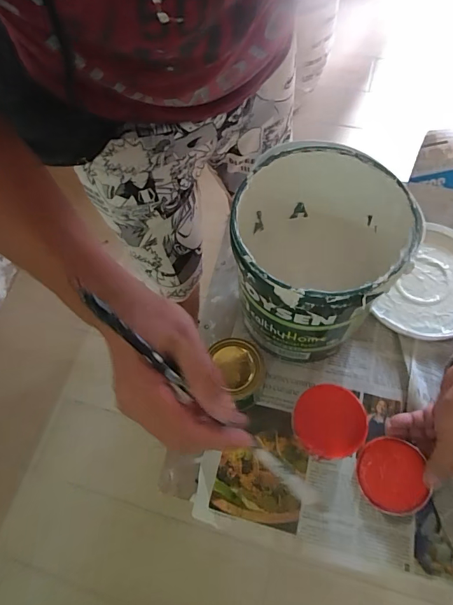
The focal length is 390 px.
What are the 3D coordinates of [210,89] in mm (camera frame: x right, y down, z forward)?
(-15, -206, 381)

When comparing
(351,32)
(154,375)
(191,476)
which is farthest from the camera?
(351,32)

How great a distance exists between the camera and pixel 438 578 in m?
0.396

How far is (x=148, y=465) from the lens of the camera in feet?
3.328

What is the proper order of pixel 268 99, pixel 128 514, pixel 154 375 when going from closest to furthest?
pixel 154 375
pixel 268 99
pixel 128 514

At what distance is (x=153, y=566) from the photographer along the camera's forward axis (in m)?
0.875

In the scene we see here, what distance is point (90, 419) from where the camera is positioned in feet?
3.590

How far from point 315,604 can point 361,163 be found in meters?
0.918

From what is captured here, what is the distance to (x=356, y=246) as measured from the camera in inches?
18.53

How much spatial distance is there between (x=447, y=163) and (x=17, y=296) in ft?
3.915

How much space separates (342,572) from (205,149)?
3.062ft

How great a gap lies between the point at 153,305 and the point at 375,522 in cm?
35.6

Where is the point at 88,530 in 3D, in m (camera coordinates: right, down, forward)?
(-0.328, 0.540, 0.931)

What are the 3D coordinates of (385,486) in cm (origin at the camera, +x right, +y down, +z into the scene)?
(17.7, 20.5, 43.8)

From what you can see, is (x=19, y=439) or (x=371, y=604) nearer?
(x=371, y=604)

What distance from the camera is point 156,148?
503 mm

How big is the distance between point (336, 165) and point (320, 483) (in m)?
0.360

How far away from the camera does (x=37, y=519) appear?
948 mm

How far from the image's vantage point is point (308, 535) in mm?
434

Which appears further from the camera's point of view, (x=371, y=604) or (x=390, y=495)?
(x=371, y=604)

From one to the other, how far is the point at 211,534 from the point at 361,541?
0.552 meters

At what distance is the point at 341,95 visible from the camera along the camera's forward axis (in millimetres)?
1532

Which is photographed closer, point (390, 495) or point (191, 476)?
point (390, 495)
